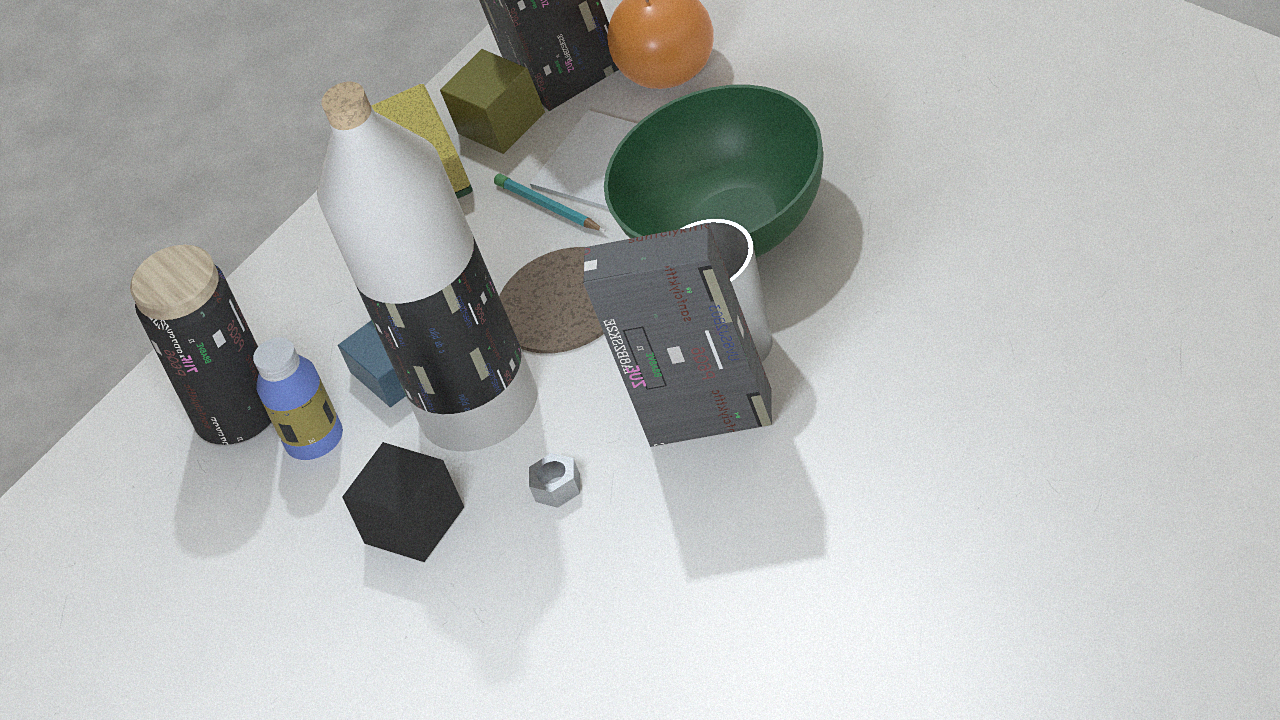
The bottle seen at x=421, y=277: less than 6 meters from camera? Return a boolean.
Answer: True
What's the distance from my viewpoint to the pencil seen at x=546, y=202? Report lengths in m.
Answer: 3.70 meters.
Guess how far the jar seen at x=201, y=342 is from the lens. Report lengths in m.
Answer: 3.54 meters.
